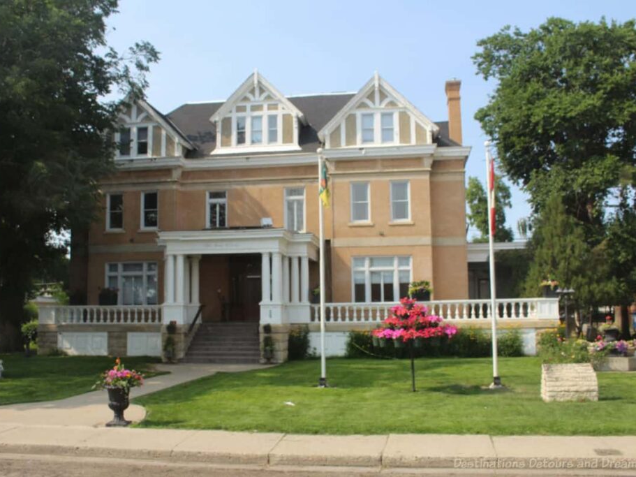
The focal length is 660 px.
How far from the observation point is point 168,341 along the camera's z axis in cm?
2384

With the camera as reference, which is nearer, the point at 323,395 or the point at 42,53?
the point at 323,395

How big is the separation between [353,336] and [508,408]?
1243cm

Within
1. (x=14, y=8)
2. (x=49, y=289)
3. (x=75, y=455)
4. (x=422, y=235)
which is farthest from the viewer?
(x=49, y=289)

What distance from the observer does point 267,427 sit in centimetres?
1123

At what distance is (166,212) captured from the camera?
2951 centimetres

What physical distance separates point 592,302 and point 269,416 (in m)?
20.2

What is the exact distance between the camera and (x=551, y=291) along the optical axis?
24.7 meters

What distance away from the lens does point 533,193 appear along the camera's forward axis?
32.5 m

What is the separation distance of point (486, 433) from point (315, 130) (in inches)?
868

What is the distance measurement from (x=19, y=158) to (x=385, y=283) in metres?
15.2

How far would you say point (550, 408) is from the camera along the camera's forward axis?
1237 centimetres

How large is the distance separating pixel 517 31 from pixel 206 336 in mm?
23034

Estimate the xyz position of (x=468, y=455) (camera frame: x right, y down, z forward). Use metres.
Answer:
(2.07, 2.99, 9.21)

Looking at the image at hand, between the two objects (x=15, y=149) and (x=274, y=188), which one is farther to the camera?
(x=274, y=188)

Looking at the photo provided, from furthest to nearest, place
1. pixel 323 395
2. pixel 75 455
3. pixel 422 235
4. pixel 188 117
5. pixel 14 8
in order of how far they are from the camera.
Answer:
pixel 188 117 > pixel 422 235 > pixel 14 8 > pixel 323 395 > pixel 75 455

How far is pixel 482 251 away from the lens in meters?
31.3

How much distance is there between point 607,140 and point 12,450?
30.5 meters

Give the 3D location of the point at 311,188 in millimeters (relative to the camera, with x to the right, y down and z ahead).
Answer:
(-278, -2169, 29001)

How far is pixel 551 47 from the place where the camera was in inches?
1264

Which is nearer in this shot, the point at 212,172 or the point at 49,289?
the point at 212,172

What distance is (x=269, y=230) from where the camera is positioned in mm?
24201

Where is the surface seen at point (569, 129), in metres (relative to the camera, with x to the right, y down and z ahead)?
(11.94, -5.18, 31.80)
